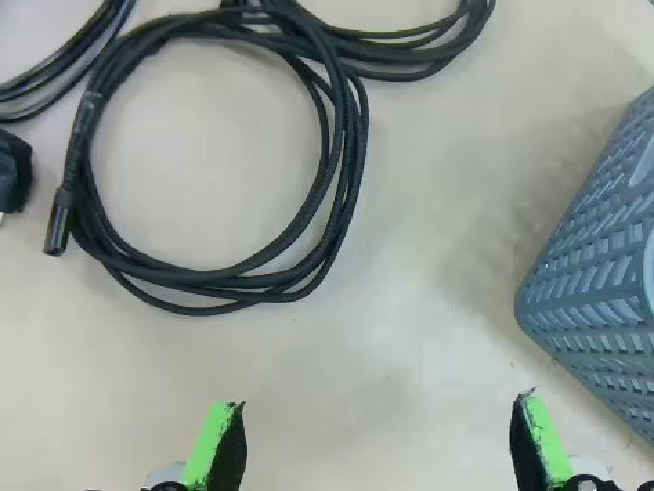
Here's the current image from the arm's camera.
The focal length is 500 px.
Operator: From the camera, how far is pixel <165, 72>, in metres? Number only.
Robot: 0.268
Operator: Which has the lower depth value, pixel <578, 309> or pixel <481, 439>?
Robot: pixel <578, 309>
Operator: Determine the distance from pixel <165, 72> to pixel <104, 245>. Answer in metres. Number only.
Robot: 0.105
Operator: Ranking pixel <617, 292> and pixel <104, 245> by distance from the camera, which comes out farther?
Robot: pixel <104, 245>
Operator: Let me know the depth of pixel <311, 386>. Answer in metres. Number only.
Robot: 0.244
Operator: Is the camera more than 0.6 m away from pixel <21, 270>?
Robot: no
